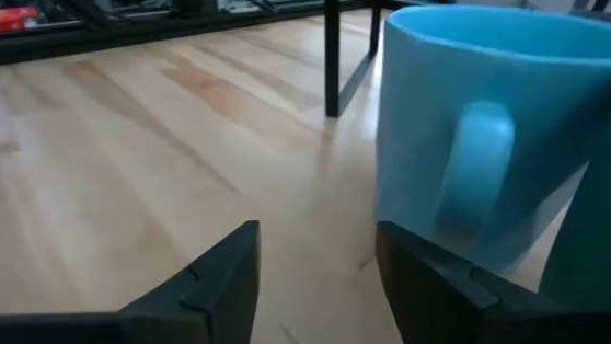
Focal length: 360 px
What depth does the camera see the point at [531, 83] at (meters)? About 0.096 meters from the camera.
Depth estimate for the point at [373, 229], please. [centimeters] It's 17.7 centimeters away.
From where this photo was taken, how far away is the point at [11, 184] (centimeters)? The camera is 19.7 centimeters from the point at [11, 184].
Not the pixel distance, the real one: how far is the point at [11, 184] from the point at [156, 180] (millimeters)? About 82 millimeters apart.
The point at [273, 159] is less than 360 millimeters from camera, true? Yep
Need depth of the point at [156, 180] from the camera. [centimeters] That's 20.6 centimeters.
